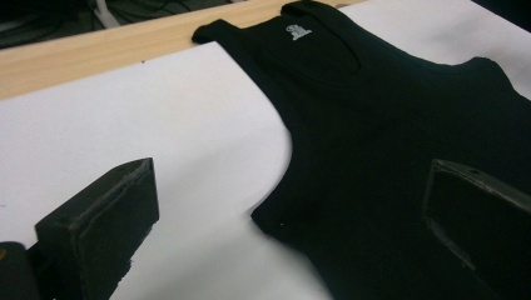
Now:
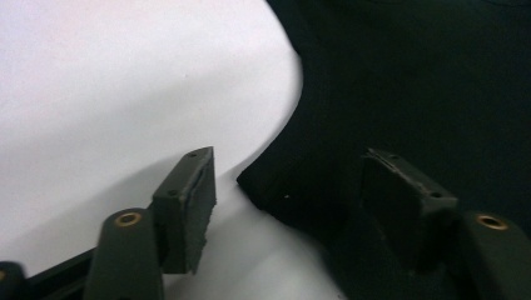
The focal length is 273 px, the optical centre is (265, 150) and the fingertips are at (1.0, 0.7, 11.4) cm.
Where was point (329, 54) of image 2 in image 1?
[311, 129]
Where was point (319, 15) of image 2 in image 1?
[304, 102]
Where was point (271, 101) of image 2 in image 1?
[269, 167]
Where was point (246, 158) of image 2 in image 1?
[255, 203]
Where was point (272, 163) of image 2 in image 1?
[272, 205]
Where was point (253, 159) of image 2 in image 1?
[260, 203]
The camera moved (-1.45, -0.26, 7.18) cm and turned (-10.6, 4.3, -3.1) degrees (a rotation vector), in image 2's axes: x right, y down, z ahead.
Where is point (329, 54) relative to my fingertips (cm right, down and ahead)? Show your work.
Match in image 1: (311, 129)
Lens distortion: small
Without the rotation = (311, 129) rotated by (10.6, -4.3, 3.1) degrees = (294, 79)
Parallax in x = 294 - 329 = -35 px
Pixels from centre = 294 - 265 = 29 px
Depth = (focal length · move right - pixels from centre · move ahead) / parallax = (273 · (-1.45) - 29 · 7.18) / (-35) = (-395.85 - 208.22) / (-35) = -604.07 / (-35) = 17.3 cm
Right of the camera = (x - centre x) · depth / focal length = (329 - 265) · 17.3 / 273 = 4.1 cm
Down from the camera = (y - centre y) · depth / focal length = (54 - 150) · 17.3 / 273 = -6.1 cm
From the fingertips = (right, down, depth) - fingertips = (4.1, -6.1, 17.3) - (1.0, 0.7, 11.4) = (3.1, -6.8, 5.9) cm
Is that point where the fingertips would close? no
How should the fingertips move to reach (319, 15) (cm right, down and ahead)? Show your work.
Match in image 1: (304, 102)
Lens distortion: small
Without the rotation = (304, 102) rotated by (10.6, -4.3, 3.1) degrees = (289, 50)
Parallax in y = 50 - 15 = 35 px
Pixels from centre = 50 - 150 = -100 px
Depth = (focal length · move down - pixels from centre · move ahead) / parallax = (273 · (-0.26) - (-100) · 7.18) / 35 = (-70.98 - (-718)) / 35 = 647.02 / 35 = 18.5 cm
Right of the camera = (x - centre x) · depth / focal length = (319 - 265) · 18.5 / 273 = 3.7 cm
Down from the camera = (y - centre y) · depth / focal length = (15 - 150) · 18.5 / 273 = -9.1 cm
From the fingertips = (right, down, depth) - fingertips = (3.7, -9.1, 18.5) - (1.0, 0.7, 11.4) = (2.7, -9.8, 7.1) cm
Is that point where the fingertips would close? no
